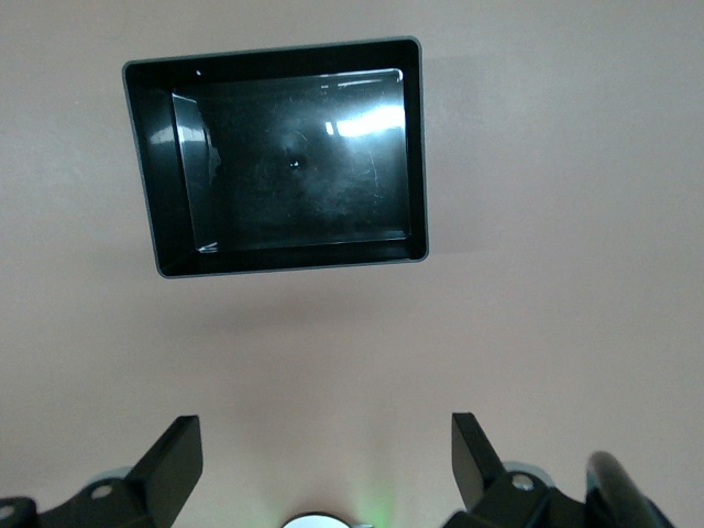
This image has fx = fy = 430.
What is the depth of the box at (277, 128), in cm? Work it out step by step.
True size ≈ 24.8 cm
Endpoints: (271, 50), (289, 269)
Size in the image = √((289 - 271)² + (269 - 50)²) = 220 px
Distance = focal length · true size / size in the image = 430 · 24.8 / 220 = 48.5 cm
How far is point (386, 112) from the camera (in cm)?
55.2
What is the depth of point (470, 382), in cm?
63.4
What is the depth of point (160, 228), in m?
0.51
